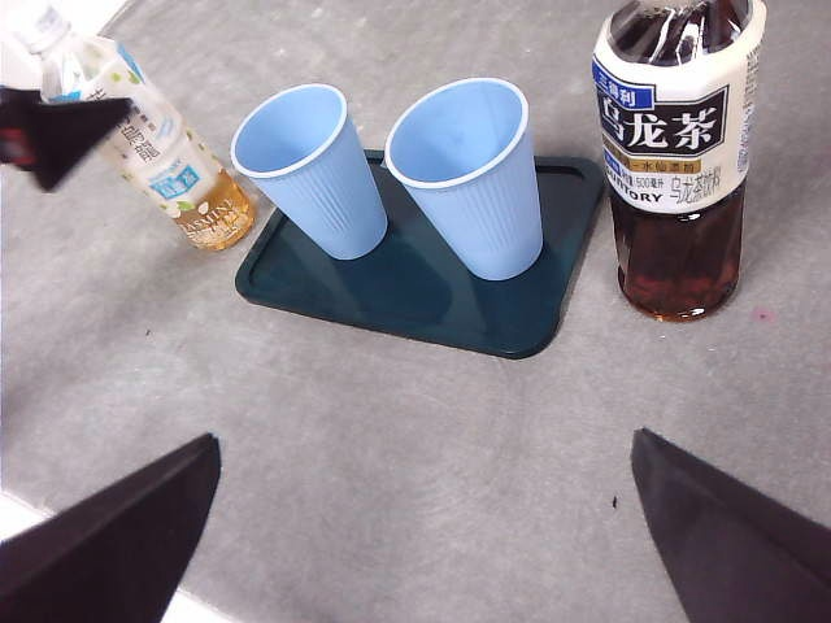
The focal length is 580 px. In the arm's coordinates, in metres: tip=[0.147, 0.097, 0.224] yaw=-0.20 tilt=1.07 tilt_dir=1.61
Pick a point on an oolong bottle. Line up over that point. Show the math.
Oolong bottle: pixel (675, 156)
Spot straight below the gripper: (595, 618)
Error right in the image ≈ 0.077 m
Error up in the image ≈ 0.140 m
Image right, in the arm's axes = (cos(yaw), sin(yaw)) = (cos(-0.20), sin(-0.20)) = (0.980, -0.199)
Image up, in the arm's axes = (-sin(yaw), cos(yaw)) = (0.199, 0.980)
Move = error right × image right + error up × image up = 0.077 × (0.980, -0.199) + 0.140 × (0.199, 0.980) = (0.103, 0.122) m
New position = tip + move = (0.147, 0.097) + (0.103, 0.122) = (0.250, 0.219) m
Length of the move = √(0.103² + 0.122²) = 0.160 m
Lined up before the move (within 0.02 m)? 0.160 ≥ 0.02, so no
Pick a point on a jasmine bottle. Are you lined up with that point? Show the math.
Jasmine bottle: pixel (170, 156)
Spot straight below the gripper: (595, 618)
Error right in the image ≈ -0.239 m
Error up in the image ≈ 0.300 m
Image right, in the arm's axes = (cos(yaw), sin(yaw)) = (cos(-0.20), sin(-0.20)) = (0.980, -0.199)
Image up, in the arm's axes = (-sin(yaw), cos(yaw)) = (0.199, 0.980)
Move = error right × image right + error up × image up = -0.239 × (0.980, -0.199) + 0.300 × (0.199, 0.980) = (-0.175, 0.342) m
New position = tip + move = (0.147, 0.097) + (-0.175, 0.342) = (-0.028, 0.439) m
Length of the move = √((-0.175)² + 0.342²) = 0.384 m
Lined up (within 0.02 m)? 0.384 ≥ 0.02, so no
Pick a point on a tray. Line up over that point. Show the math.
Tray: pixel (416, 292)
Spot straight below the gripper: (595, 618)
Error right in the image ≈ -0.087 m
Error up in the image ≈ 0.207 m
Image right, in the arm's axes = (cos(yaw), sin(yaw)) = (cos(-0.20), sin(-0.20)) = (0.980, -0.199)
Image up, in the arm's axes = (-sin(yaw), cos(yaw)) = (0.199, 0.980)
Move = error right × image right + error up × image up = -0.087 × (0.980, -0.199) + 0.207 × (0.199, 0.980) = (-0.044, 0.220) m
New position = tip + move = (0.147, 0.097) + (-0.044, 0.220) = (0.103, 0.317) m
Length of the move = √((-0.044)² + 0.220²) = 0.224 m
Lined up before the move (within 0.02 m)? 0.224 ≥ 0.02, so no
